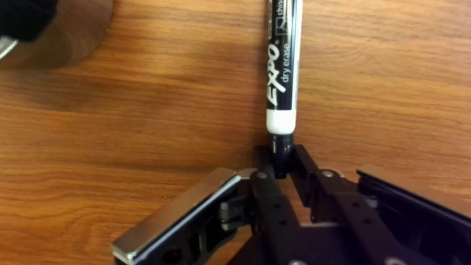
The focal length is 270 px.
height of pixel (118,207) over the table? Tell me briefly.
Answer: Pixel (118,207) is 0 mm above the table.
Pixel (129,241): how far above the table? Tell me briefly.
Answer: Relative to the table, the height of pixel (129,241) is 100 mm.
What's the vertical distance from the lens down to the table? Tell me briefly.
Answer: The camera is 174 mm above the table.
